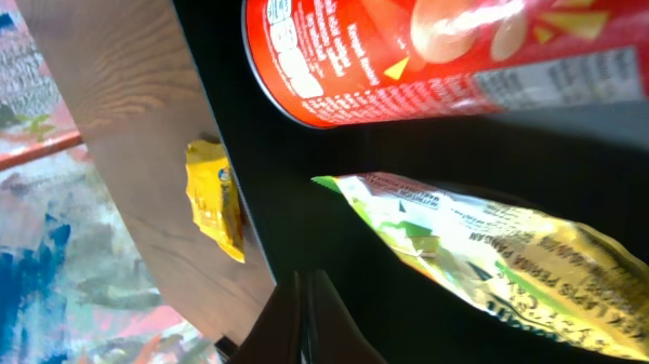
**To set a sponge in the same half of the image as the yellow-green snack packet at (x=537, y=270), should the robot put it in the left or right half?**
right

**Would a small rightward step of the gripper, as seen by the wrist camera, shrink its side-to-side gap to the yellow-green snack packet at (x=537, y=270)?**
yes

